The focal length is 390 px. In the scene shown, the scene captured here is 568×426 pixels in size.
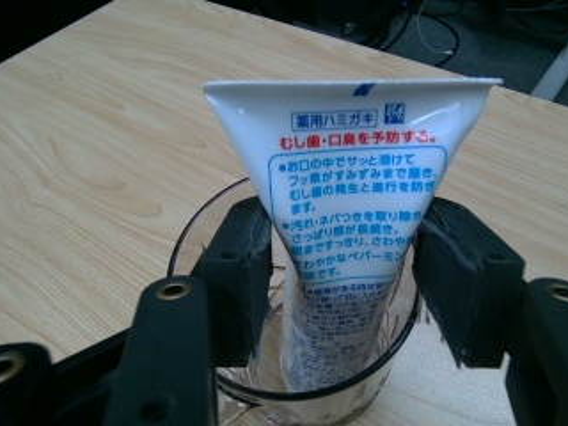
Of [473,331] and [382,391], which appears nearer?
[473,331]

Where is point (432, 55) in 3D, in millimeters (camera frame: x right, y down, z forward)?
(548, -581, 1382)

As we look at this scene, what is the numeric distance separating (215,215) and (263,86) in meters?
0.062

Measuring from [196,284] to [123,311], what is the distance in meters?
0.178

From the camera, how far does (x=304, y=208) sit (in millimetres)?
84

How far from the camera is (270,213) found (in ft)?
0.284

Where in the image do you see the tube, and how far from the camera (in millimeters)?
(350,220), 85 millimeters

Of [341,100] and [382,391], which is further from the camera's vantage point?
[382,391]

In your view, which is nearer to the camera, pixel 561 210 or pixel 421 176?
pixel 421 176

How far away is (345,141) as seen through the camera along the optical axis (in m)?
0.078

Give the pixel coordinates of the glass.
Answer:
(307, 391)

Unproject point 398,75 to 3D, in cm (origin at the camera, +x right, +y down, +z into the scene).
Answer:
(9.8, -11.8, 32.3)

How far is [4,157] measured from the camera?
0.324 meters

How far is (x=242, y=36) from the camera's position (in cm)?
39.1

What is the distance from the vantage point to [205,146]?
11.85 inches

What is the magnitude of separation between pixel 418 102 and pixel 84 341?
0.719 ft

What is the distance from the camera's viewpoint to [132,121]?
33.0cm

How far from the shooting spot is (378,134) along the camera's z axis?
0.077 meters

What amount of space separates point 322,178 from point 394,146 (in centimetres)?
1.6
